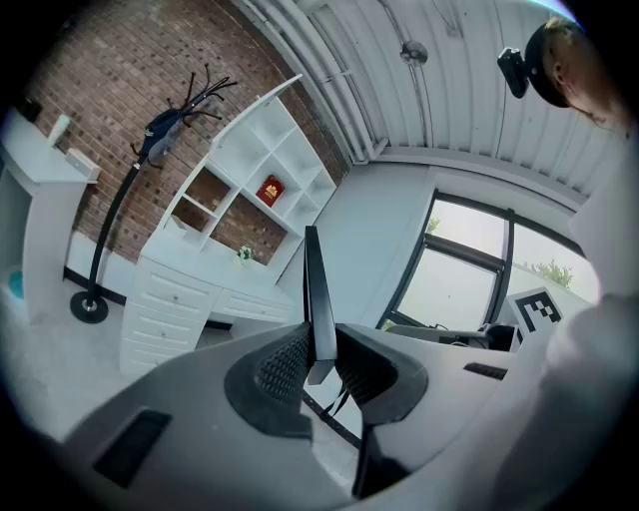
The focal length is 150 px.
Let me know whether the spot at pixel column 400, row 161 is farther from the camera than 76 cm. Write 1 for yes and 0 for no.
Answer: 1
